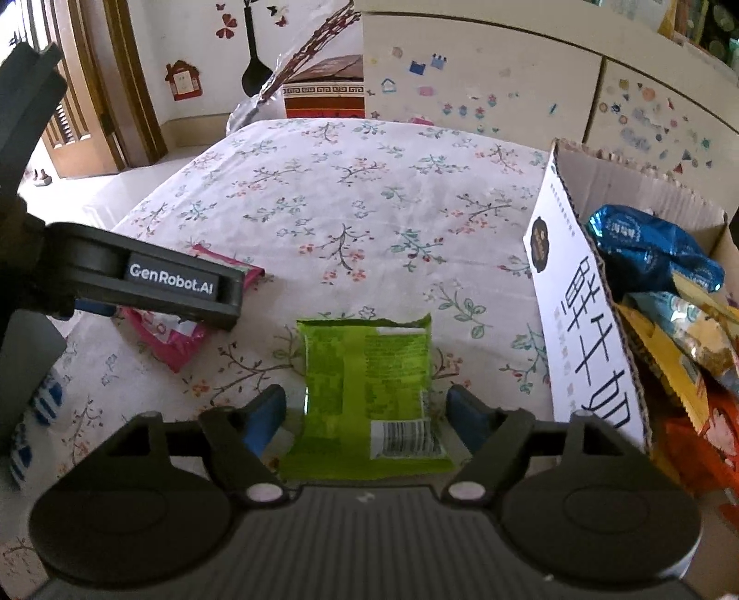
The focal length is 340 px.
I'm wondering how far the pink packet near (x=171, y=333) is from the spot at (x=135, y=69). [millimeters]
Approximately 1215 millimeters.
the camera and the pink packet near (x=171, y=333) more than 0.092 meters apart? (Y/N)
Y
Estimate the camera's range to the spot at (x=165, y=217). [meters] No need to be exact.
Roughly 0.28 meters.
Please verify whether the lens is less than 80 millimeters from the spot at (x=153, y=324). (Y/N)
N
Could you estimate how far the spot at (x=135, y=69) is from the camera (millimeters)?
749 millimeters, roughly.
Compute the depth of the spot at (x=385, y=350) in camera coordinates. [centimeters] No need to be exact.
Estimated at 14 centimeters.
